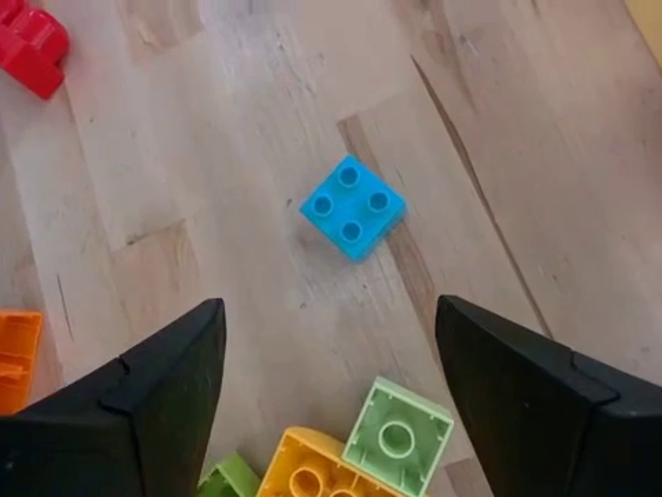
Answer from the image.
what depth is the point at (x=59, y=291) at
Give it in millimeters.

Roughly 228 millimeters

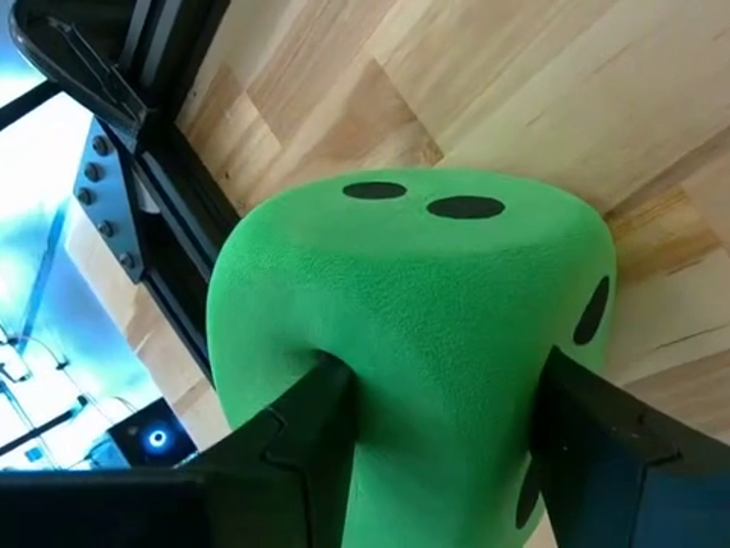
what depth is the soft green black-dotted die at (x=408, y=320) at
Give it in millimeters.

Roughly 82 millimeters

